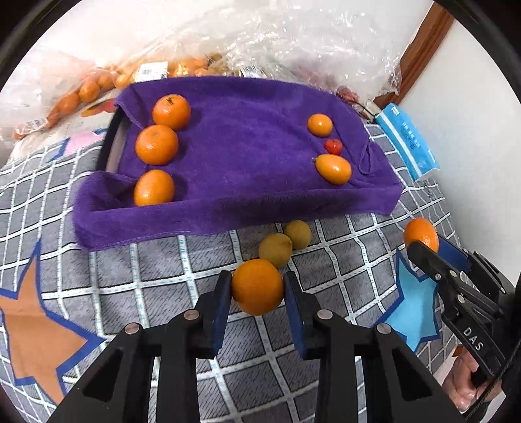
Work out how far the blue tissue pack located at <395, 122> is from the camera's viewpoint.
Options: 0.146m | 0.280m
0.280m
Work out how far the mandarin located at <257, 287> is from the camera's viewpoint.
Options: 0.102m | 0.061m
0.102m
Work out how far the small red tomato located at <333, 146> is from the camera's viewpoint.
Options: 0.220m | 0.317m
0.220m
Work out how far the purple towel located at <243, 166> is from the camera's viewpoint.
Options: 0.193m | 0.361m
0.193m
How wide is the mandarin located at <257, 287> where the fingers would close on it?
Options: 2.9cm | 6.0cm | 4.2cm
2.9cm
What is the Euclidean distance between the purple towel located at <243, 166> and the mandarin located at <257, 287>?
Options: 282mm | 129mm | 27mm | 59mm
129mm
